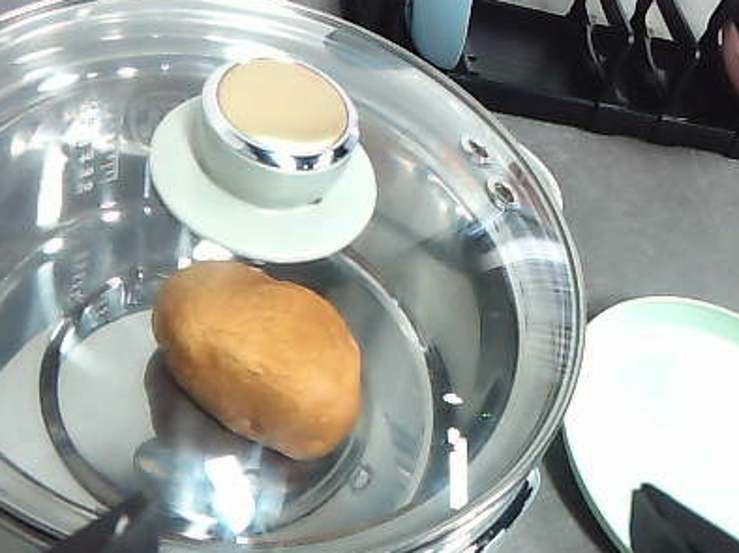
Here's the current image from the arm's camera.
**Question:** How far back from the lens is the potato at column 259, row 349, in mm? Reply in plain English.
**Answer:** The depth of the potato at column 259, row 349 is 312mm.

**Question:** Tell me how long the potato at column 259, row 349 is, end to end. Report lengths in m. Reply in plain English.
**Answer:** From one end to the other, the potato at column 259, row 349 is roughly 0.09m.

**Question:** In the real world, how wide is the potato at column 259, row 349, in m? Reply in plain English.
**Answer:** The span of the potato at column 259, row 349 from edge to edge is 0.06m.

